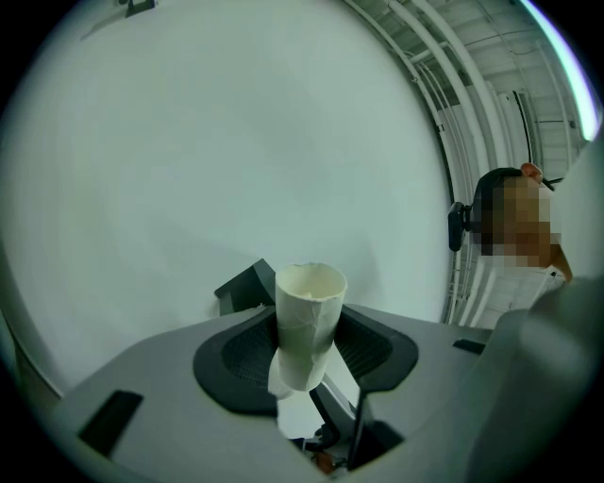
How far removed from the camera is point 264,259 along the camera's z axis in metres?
0.236

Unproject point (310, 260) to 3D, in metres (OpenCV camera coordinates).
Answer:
(0.015, 0.040, 0.282)

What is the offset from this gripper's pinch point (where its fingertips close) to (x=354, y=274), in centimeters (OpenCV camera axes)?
(12.5, 3.5, 24.1)

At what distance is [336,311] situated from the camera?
2.88 inches

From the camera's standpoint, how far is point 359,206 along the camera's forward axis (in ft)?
1.099

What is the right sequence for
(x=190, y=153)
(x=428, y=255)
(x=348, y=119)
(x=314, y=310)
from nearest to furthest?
1. (x=314, y=310)
2. (x=190, y=153)
3. (x=348, y=119)
4. (x=428, y=255)

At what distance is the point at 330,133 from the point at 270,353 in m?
0.386

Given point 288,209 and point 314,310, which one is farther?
point 288,209

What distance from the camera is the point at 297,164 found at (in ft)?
0.821

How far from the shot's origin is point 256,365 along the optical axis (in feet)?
0.204

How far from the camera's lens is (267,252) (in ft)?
0.787

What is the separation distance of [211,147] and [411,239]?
0.675 metres

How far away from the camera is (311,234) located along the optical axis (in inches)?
10.97

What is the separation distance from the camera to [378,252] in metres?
0.392

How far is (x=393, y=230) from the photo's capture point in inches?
16.57

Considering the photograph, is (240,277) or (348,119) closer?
(240,277)

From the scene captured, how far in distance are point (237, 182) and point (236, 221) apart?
62 millimetres

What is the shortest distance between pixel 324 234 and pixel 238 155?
0.216m

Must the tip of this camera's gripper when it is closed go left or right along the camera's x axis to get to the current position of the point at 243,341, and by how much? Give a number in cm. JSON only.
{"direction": "left", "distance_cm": 3.5}

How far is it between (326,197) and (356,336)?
263 mm

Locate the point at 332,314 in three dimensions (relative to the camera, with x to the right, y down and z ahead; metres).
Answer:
(0.016, 0.040, 0.072)

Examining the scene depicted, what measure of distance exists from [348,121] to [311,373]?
1.577 feet

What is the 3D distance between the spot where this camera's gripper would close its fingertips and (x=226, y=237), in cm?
17.0

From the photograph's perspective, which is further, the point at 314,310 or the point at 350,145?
the point at 350,145

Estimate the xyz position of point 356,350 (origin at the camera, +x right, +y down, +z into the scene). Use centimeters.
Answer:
(3.0, 6.1, 6.5)

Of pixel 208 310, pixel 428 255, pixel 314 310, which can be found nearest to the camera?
pixel 314 310

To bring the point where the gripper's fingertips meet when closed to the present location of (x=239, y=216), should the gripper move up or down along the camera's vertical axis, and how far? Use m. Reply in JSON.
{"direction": "up", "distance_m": 0.092}
